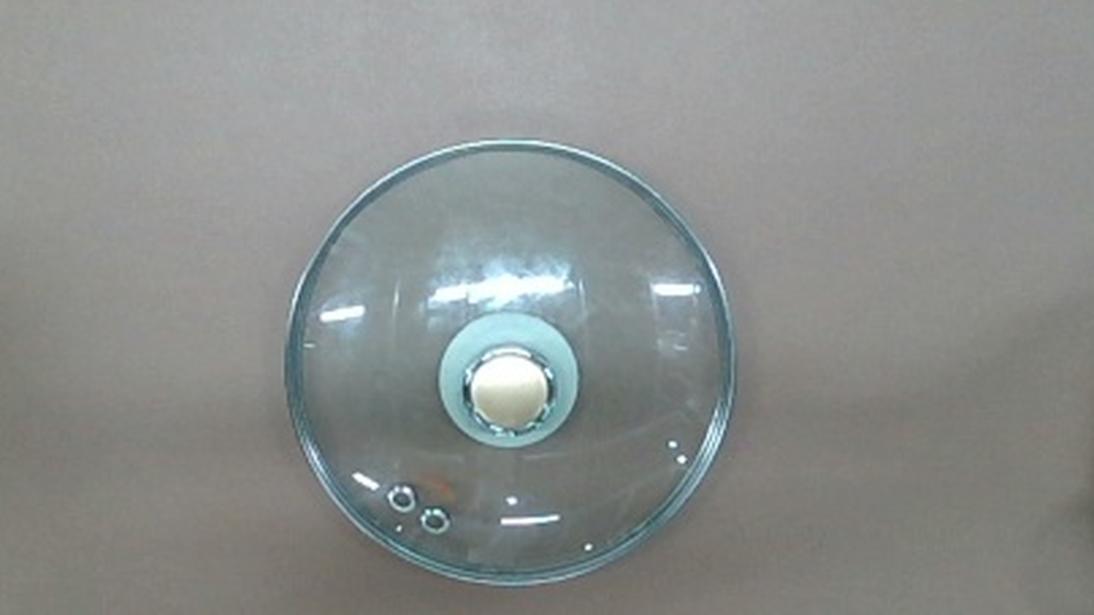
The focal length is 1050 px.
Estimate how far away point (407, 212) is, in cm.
55.6
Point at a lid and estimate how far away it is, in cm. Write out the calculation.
Pixel: (507, 364)
Endpoints: (288, 361), (732, 361)
Apparent span = 732 - 288 = 444 px
True span ~ 23.9 cm
Depth = focal length * true span / apparent span = 1050 * 23.9 / 444 = 56.5 cm
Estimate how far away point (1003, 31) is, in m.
0.537
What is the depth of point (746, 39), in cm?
54.0
